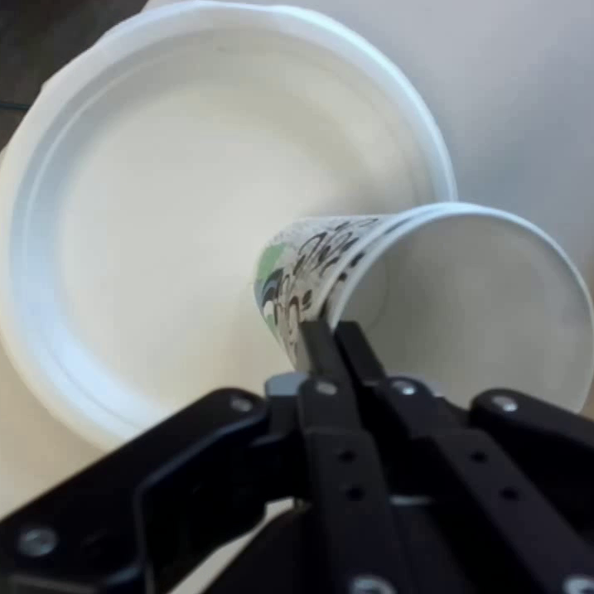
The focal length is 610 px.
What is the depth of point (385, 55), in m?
0.289
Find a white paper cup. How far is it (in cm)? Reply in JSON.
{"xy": [335, 272], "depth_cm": 18.0}
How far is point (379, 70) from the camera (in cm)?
27.0
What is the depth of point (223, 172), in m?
0.289
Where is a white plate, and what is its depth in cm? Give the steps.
Location: (233, 123)
Opposite edges: (21, 375), (355, 34)
Apparent size = sqrt((355 - 21)**2 + (375 - 34)**2) = 477 px
True size ~ 21.3 cm
Depth = focal length * true size / apparent size = 610 * 21.3 / 477 = 27.2 cm
